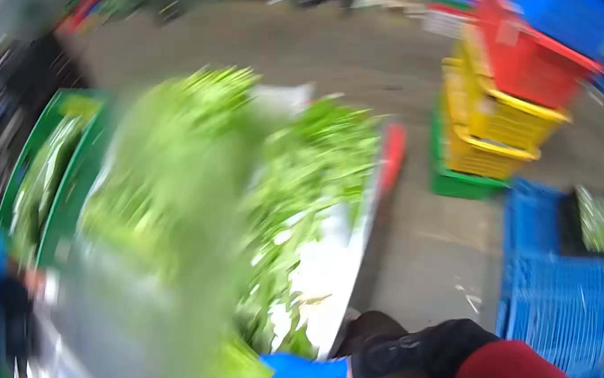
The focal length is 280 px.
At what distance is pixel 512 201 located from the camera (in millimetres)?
1165

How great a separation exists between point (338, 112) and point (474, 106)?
1.926 ft

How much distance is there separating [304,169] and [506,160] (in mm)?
1021

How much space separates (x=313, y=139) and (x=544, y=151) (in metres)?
1.081

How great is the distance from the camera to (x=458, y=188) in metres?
1.340

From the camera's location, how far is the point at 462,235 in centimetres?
131.7

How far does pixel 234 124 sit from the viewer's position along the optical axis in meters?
0.598

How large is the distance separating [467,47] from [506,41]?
28.2cm

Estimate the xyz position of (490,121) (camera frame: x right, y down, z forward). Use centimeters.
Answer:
(75.2, -26.4, 89.1)

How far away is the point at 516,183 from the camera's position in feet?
3.624

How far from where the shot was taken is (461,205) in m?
1.397

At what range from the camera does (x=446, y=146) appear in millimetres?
1214

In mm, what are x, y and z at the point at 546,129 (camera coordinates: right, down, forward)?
(1031, -239, 796)

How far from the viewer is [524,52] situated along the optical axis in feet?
1.766

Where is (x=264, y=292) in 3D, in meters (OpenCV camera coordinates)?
(-0.087, 0.236, 0.597)

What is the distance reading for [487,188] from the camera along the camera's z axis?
4.108 ft
